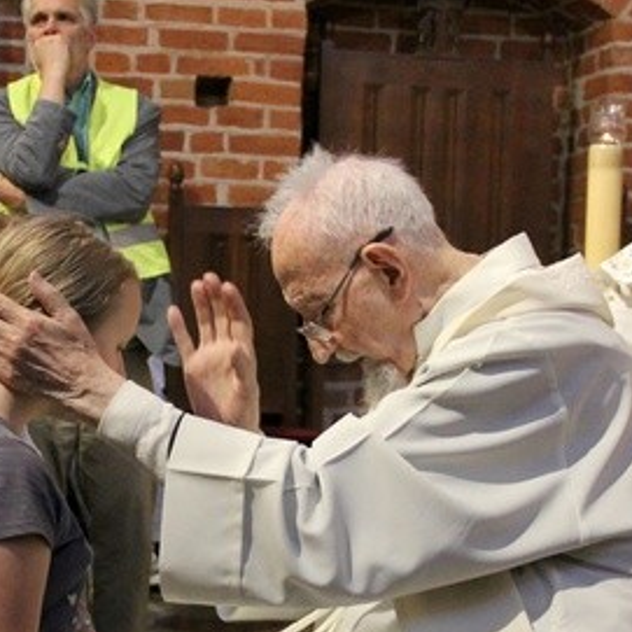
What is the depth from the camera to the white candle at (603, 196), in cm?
425.4
